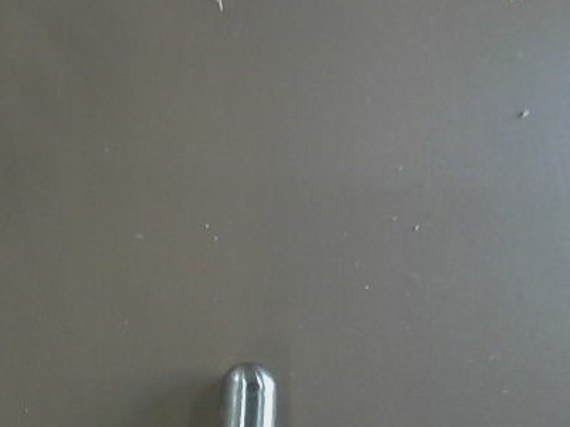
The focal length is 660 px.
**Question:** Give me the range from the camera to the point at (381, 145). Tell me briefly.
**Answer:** The camera sees the point at (381, 145) at a depth of 346 millimetres.

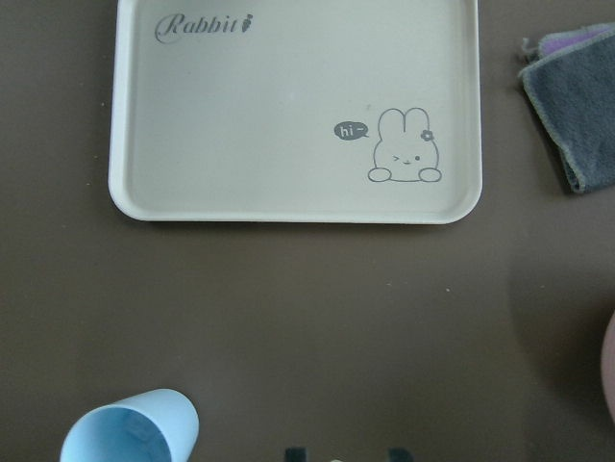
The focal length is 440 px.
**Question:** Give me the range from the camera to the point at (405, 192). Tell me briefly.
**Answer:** The camera sees the point at (405, 192) at a depth of 368 millimetres.

